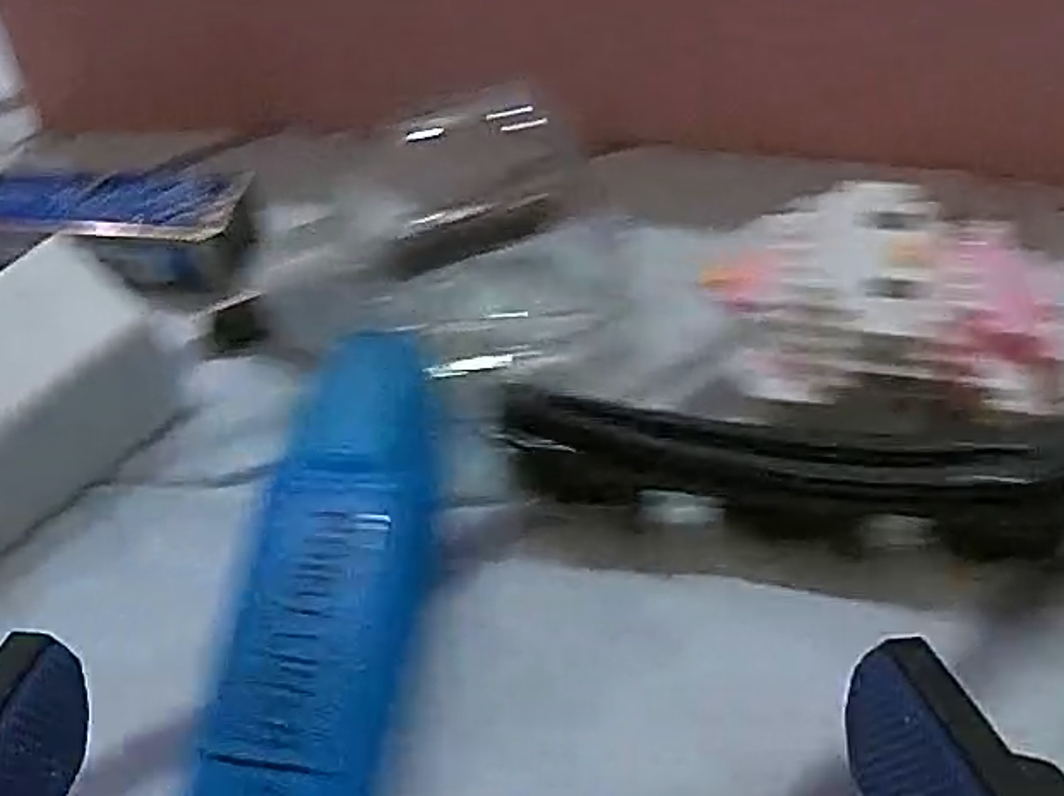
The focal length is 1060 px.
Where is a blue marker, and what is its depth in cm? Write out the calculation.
Pixel: (341, 541)
Edge pixels: (223, 655), (395, 699)
Apparent size = √((395 - 223)² + (699 - 655)²) = 178 px
Physical size ≈ 2.1 cm
Depth = focal length · physical size / apparent size = 1060 · 2.1 / 178 = 12.5 cm
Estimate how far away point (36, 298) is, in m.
0.164
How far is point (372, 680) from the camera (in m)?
0.120
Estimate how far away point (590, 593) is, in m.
0.136
